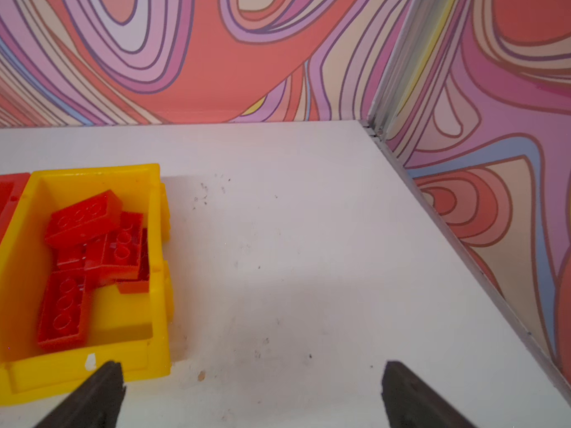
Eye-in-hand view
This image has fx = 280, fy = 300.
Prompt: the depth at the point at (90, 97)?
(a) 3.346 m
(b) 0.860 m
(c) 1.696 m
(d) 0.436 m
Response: (d)

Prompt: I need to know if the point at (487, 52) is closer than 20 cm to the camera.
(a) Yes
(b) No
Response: (b)

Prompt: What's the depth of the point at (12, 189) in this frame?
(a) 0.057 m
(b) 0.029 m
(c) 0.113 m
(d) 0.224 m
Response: (d)

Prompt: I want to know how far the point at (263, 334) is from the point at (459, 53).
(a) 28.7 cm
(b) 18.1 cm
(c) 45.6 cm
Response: (c)

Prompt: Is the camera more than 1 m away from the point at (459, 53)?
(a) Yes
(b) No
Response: (b)

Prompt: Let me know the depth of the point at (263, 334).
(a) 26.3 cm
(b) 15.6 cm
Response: (a)

